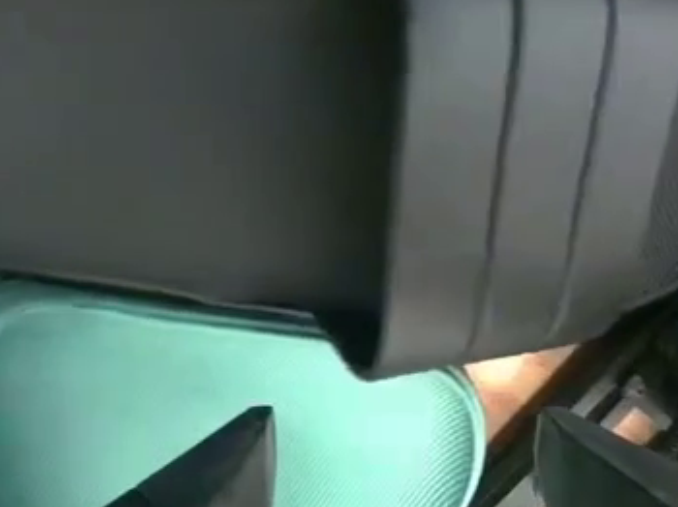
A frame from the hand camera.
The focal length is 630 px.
Operator: After a vertical flip (top swapped with bottom), which half of the image would the black slide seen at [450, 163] be in, right or left?
Robot: Right
Operator: In an unaltered print of this photo, which half, right or left, should you tell a friend to check for the black slide?
Robot: Right
